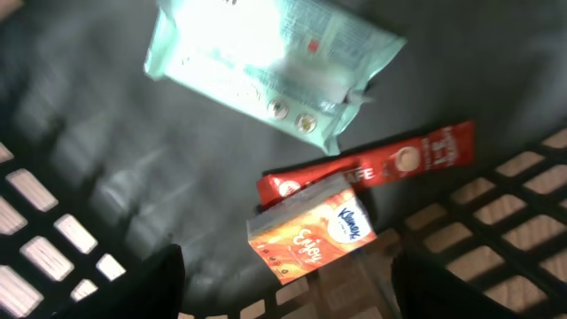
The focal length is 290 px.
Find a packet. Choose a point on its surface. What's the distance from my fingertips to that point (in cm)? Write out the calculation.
Where the fingertips would meet: pixel (283, 262), depth ≈ 9.5 cm
Packet: pixel (438, 151), depth ≈ 20.4 cm
Ahead = object depth - fingertip depth = 20.4 - 9.5 = 10.9 cm
Right of the fingertips ≈ 10.9 cm
Down from the fingertips ≈ -4.0 cm
Straight-line distance = √(ahead² + right² + down²) = √(10.9² + 10.9² + (-4.0)²) = 15.9 cm
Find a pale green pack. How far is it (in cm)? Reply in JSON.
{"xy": [282, 58], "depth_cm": 16.9}
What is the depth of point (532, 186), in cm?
18.3
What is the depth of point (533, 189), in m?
0.181
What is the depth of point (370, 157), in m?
0.202
